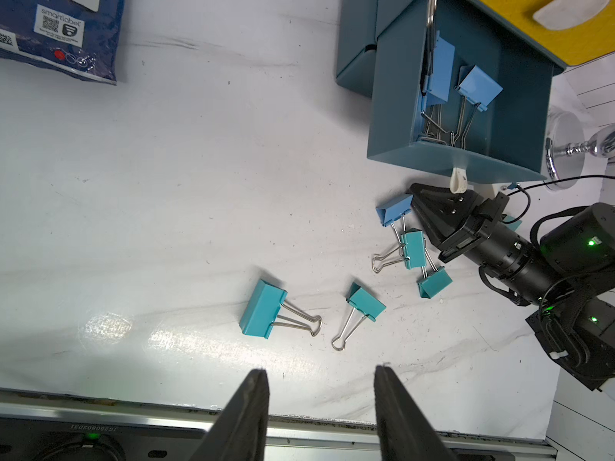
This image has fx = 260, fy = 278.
Out of the sticker near (59, 26) and the blue clip near (476, 87), which one is the farther away?
1: the blue clip
2: the sticker
Answer:
1: the blue clip
Q: distance between the light-blue binder clip near (266, 303) and the sticker near (59, 26)?
1: 41.1 inches
2: 20.7 inches
3: 10.4 inches
4: 5.2 inches
Answer:
3: 10.4 inches
How long does the blue clip near (476, 87) measure from end to end?
1: 3.0 inches
2: 2.0 inches
Answer:
2: 2.0 inches
